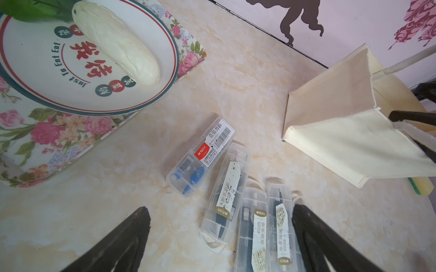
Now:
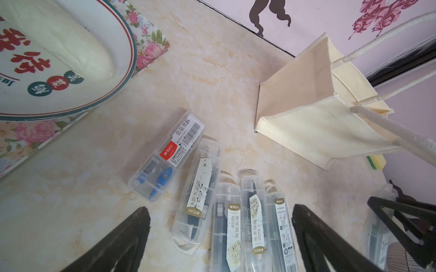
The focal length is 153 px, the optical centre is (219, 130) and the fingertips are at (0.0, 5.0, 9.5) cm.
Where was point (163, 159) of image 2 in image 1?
[197, 159]
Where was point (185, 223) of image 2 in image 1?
[214, 221]
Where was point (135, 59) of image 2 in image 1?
[177, 67]
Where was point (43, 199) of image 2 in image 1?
[100, 182]
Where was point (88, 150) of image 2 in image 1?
[135, 144]
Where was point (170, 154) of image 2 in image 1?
[203, 154]
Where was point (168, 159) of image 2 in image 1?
[201, 159]
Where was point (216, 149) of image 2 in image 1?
[244, 154]
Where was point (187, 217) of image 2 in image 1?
[216, 216]
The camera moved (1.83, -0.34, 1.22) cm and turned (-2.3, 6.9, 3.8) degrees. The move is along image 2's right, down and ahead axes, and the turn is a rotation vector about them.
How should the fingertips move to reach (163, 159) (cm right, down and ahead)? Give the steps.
In image 1: (197, 159)
Lens distortion: small
Corrected for the turn = (197, 159) rotated by (2.3, -6.9, -3.8) degrees = (180, 155)
Parallax in x = 180 − 163 = 17 px
Pixels from centre = 180 − 219 = -39 px
Depth = (focal length × move right − pixels from centre × move ahead) / parallax = (153 × 1.83 − (-39) × 1.22) / 17 = (279.99 − (-47.58)) / 17 = 327.57 / 17 = 19.3 cm
Right of the camera ≈ -7.1 cm
Down from the camera ≈ 3.4 cm
Offset = (right, down, depth) − fingertips = (-7.1, 3.4, 19.3) − (0.0, 5.0, 9.5) = (-7.1, -1.6, 9.8) cm
Would the fingertips close on that exact spot? no
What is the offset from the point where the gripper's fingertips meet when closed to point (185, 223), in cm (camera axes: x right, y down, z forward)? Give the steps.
In image 1: (214, 221)
Lens distortion: small
Corrected for the turn = (214, 221) rotated by (2.3, -6.9, -3.8) degrees = (202, 214)
Parallax in x = 202 − 185 = 17 px
Pixels from centre = 202 − 219 = -17 px
Depth = (focal length × move right − pixels from centre × move ahead) / parallax = (153 × 1.83 − (-17) × 1.22) / 17 = (279.99 − (-20.74)) / 17 = 300.73 / 17 = 17.7 cm
Right of the camera ≈ -3.9 cm
Down from the camera ≈ 10.1 cm
Offset = (right, down, depth) − fingertips = (-3.9, 10.1, 17.7) − (0.0, 5.0, 9.5) = (-3.9, 5.1, 8.2) cm
Would the fingertips close on that exact spot? no
